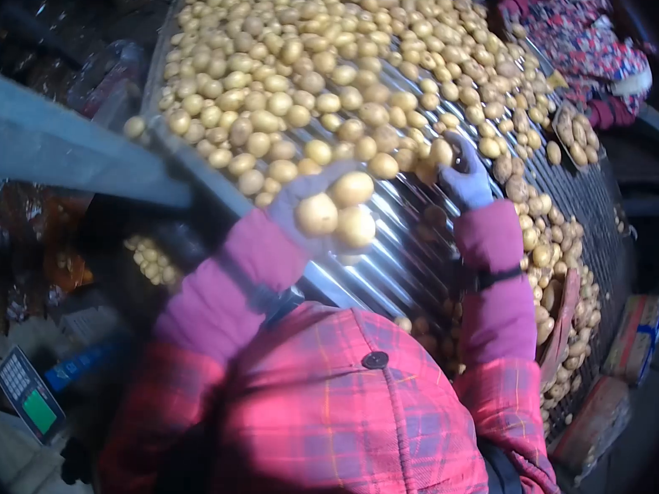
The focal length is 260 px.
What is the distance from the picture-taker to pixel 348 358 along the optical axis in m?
0.194

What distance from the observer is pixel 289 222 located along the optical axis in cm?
28.3

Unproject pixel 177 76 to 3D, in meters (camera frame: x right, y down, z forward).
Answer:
(-0.296, -0.340, 0.363)

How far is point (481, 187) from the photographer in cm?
29.2

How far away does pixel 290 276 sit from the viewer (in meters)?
0.299

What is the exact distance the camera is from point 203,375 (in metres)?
0.204

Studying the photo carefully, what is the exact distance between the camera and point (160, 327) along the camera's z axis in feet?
0.765

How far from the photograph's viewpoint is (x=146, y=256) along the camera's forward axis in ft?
2.168

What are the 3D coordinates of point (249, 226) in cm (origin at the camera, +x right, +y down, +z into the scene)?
(-8.7, -2.2, 27.2)

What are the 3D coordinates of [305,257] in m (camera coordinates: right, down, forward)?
(-0.028, 0.012, 0.300)

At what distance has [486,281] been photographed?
10.98 inches

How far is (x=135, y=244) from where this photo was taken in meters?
0.665

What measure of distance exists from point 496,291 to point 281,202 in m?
0.277

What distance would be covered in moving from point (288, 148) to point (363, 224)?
0.197 metres
